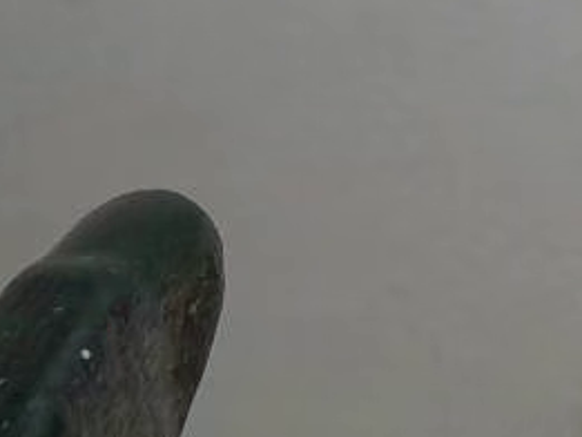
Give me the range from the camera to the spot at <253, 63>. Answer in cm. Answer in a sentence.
The distance between the lens and the spot at <253, 63> is 63.7 cm.
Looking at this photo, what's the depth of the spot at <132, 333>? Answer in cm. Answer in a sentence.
Looking through the camera, the spot at <132, 333> is about 7.9 cm away.
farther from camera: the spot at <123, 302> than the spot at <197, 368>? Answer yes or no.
No
